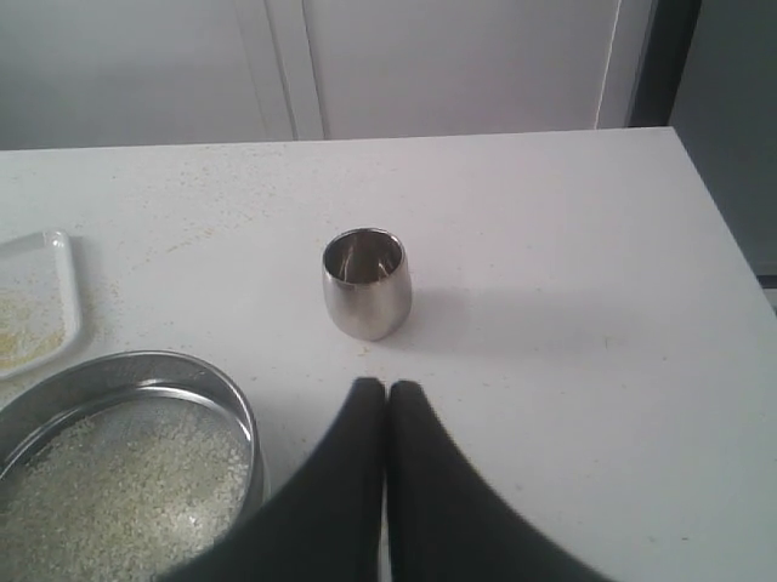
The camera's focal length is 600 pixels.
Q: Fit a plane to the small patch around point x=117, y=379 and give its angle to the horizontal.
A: approximately 84°
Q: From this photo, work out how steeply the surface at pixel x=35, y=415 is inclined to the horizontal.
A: approximately 89°
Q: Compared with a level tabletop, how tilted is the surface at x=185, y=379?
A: approximately 83°
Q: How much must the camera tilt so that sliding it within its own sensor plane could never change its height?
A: approximately 44°
